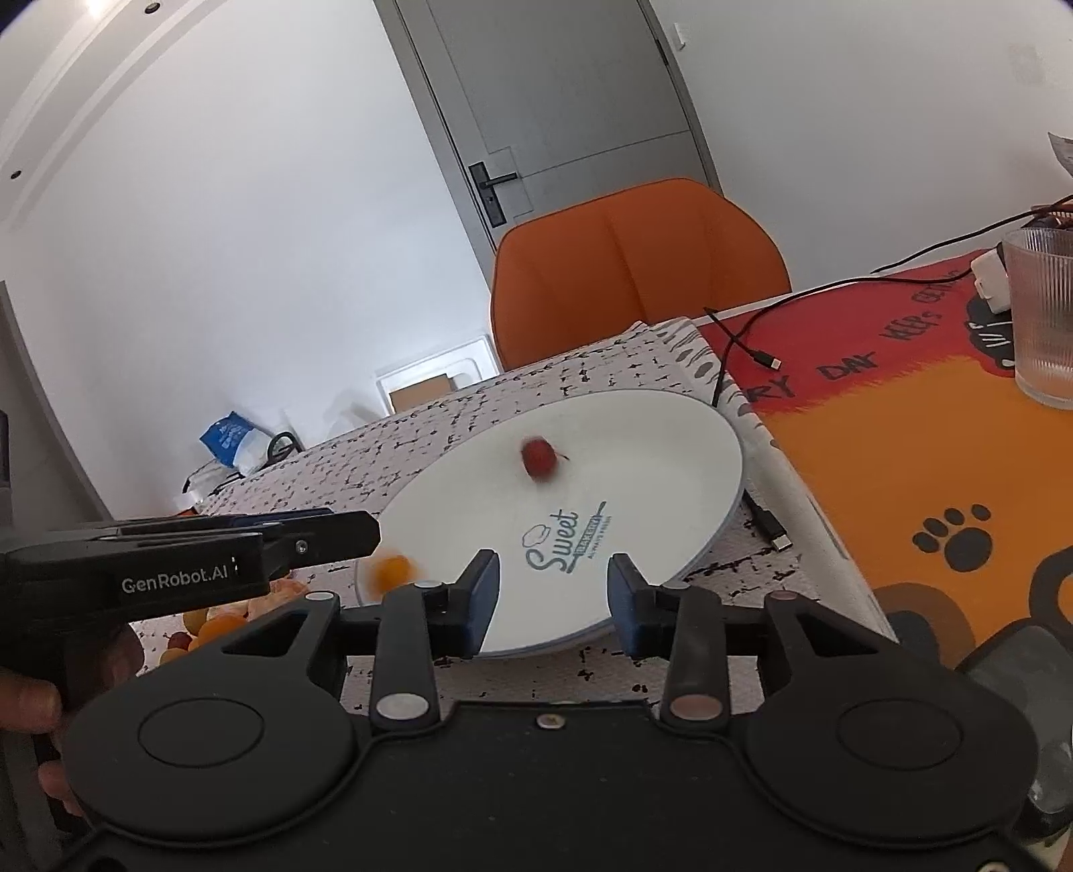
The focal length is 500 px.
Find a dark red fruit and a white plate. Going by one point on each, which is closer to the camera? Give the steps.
Dark red fruit: pixel (538, 455), depth ≈ 31.4 cm
White plate: pixel (650, 479), depth ≈ 27.6 cm
Depths: 27.6 < 31.4
Closer: white plate
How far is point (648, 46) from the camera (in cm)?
130.3
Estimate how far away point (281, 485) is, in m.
0.532
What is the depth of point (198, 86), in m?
1.263
